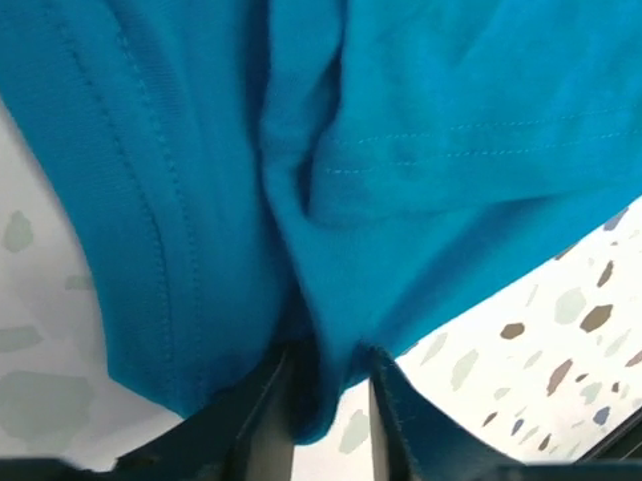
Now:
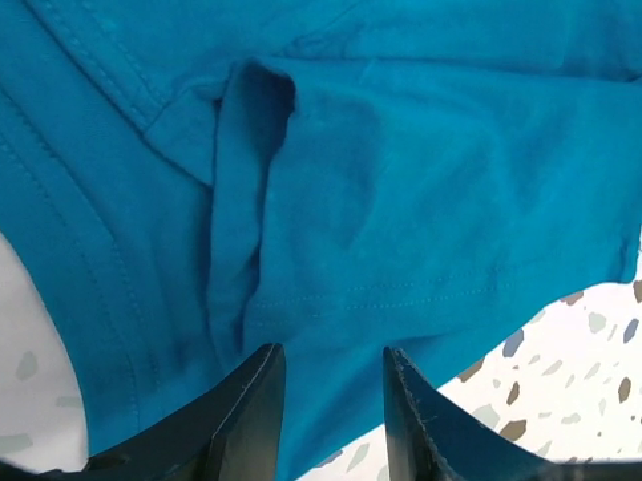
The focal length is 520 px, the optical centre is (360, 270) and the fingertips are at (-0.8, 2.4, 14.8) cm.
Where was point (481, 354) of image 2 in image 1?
[596, 224]
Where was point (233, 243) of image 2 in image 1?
[302, 44]
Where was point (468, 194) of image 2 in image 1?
out of view
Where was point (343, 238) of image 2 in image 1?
[455, 46]
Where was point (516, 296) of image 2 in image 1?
out of view
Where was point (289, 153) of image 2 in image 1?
out of view
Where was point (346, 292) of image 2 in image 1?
[449, 132]
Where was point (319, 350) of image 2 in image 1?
[408, 213]
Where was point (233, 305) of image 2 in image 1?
[299, 142]
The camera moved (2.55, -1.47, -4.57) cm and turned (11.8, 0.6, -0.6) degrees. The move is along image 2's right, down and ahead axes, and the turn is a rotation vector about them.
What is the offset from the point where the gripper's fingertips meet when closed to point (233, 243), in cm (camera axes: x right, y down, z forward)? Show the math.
Match in image 1: (302, 44)
Lens distortion: small
With the camera's turn undone = (302, 44) rotated by (-11.8, -0.6, 0.6) degrees = (302, 162)
Parallax in y = 162 − 243 = -81 px
Pixels from centre = 162 − 270 = -108 px
Depth = (focal length × move down − pixels from centre × move ahead) ÷ parallax = (520 × (-1.47) − (-108) × (-4.57)) ÷ (-81) = (-764.4 − 493.56) ÷ (-81) = -1257.96 ÷ (-81) = 15.5 cm
Right of the camera = (x − centre x) × depth ÷ focal length = (233 − 360) × 15.5 ÷ 520 = -3.8 cm
Down from the camera = (y − centre y) × depth ÷ focal length = (243 − 270) × 15.5 ÷ 520 = -0.8 cm
Offset = (right, down, depth) − fingertips = (-3.8, -0.8, 15.5) − (-0.8, 2.4, 14.8) = (-3.0, -3.2, 0.7) cm
Between the fingers? no
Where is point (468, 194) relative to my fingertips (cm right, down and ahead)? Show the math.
Match in image 1: out of view, so can't triangulate
Depth by eye ≈ 17.9 cm
Right of the camera = (x − centre x) × depth ÷ focal length = (468 − 360) × 17.9 ÷ 520 = 3.7 cm
Down from the camera = (y − centre y) × depth ÷ focal length = (194 − 270) × 17.9 ÷ 520 = -2.6 cm
Offset = (right, down, depth) − fingertips = (3.7, -2.6, 17.9) − (-0.8, 2.4, 14.8) = (4.5, -5.0, 3.1) cm
Between the fingers? no
